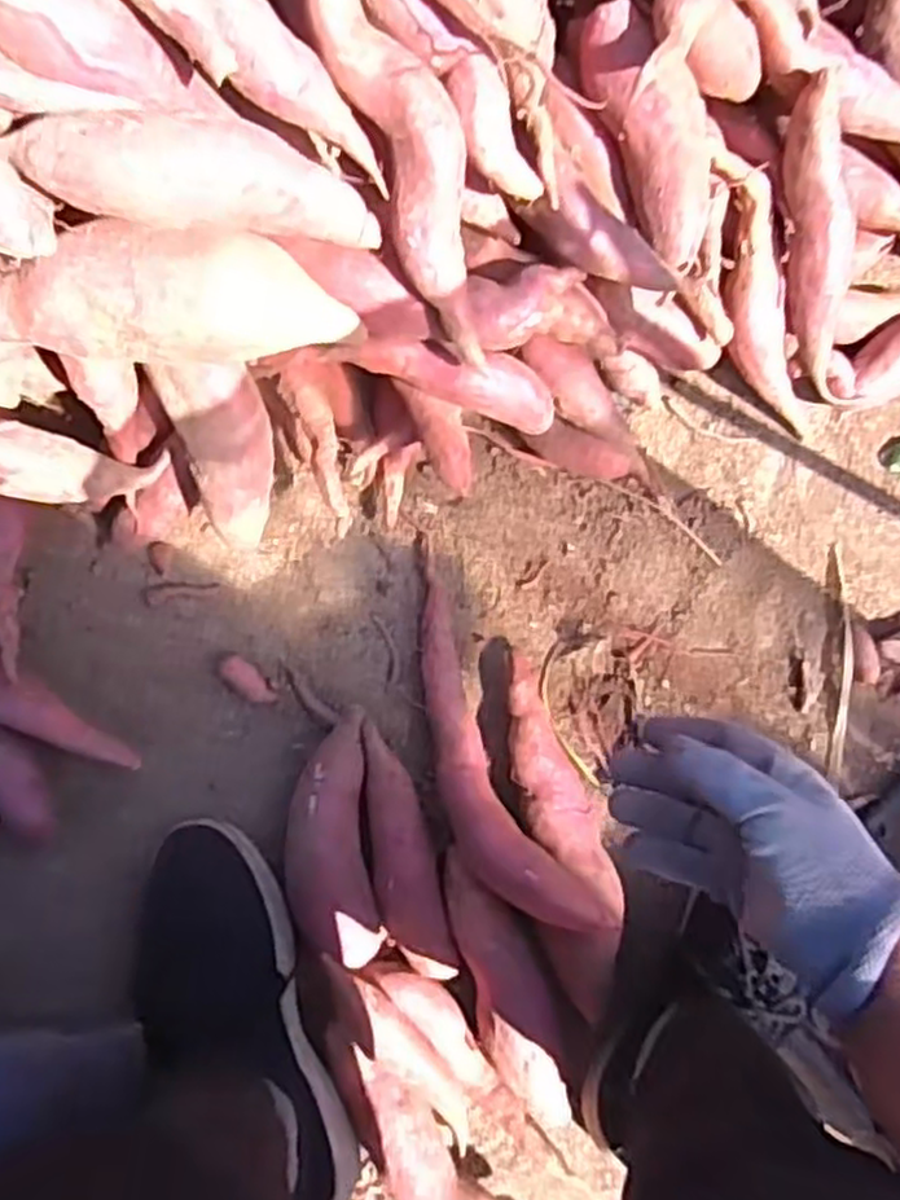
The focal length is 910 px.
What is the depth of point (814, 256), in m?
0.53
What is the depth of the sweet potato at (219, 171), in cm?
39.7
